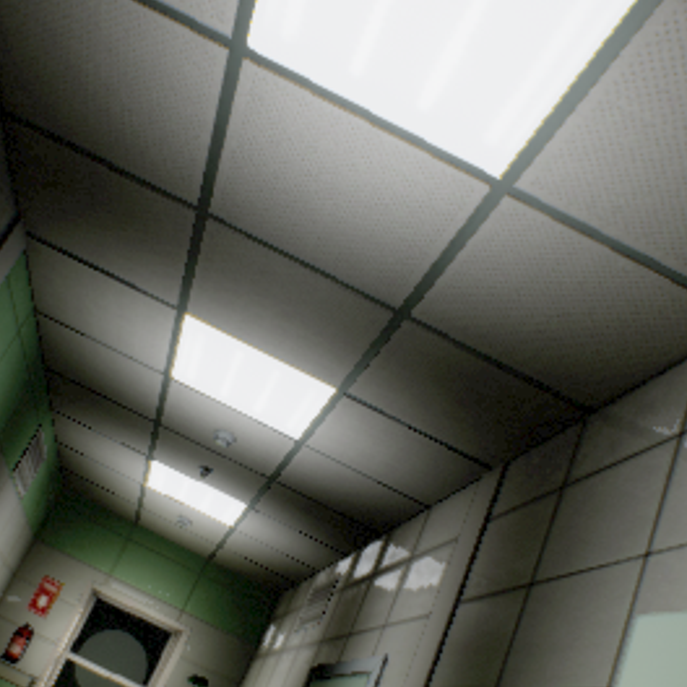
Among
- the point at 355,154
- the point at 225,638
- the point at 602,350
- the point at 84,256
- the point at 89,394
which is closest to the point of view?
the point at 355,154

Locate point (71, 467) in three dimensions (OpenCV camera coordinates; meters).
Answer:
(-2.98, 1.37, 8.73)

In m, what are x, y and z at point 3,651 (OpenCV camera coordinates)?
(-3.91, 3.55, 8.87)

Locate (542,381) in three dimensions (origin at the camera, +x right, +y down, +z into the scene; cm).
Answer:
(88, 20, 386)

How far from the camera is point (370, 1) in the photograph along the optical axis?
2.57m

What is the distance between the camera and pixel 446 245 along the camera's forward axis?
334 centimetres

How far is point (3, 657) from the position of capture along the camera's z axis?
28.5 feet

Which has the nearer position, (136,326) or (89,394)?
(136,326)

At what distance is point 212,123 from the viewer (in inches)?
128

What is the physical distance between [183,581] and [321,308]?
6.74m

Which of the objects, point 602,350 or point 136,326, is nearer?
point 602,350

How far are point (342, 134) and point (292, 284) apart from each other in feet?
3.51

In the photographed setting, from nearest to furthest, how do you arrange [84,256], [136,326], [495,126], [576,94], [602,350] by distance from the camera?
[576,94] < [495,126] < [602,350] < [84,256] < [136,326]

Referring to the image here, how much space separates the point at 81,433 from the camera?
7.47 meters

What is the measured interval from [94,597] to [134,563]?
619 mm

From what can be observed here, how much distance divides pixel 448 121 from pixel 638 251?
789 millimetres

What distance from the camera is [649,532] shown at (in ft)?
9.65

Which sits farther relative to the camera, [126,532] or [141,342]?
[126,532]

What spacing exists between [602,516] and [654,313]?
0.80 m

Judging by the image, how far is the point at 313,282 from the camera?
390 centimetres

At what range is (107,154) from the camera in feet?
12.1

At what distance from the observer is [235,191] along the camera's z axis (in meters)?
3.55

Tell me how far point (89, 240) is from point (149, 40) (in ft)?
5.22
